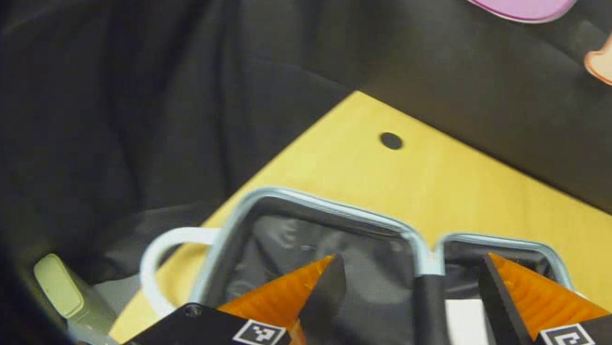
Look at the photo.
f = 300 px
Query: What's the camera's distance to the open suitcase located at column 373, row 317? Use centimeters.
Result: That's 28.0 centimeters.
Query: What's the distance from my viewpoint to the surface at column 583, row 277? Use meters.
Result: Approximately 0.353 meters.
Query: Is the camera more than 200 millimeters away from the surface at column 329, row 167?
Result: Yes.
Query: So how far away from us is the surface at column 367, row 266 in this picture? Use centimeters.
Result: Estimated at 32.7 centimeters.
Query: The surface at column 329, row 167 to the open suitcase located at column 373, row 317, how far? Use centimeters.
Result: ~29.9 centimeters
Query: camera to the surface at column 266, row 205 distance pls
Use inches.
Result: I'd estimate 14.1 inches.
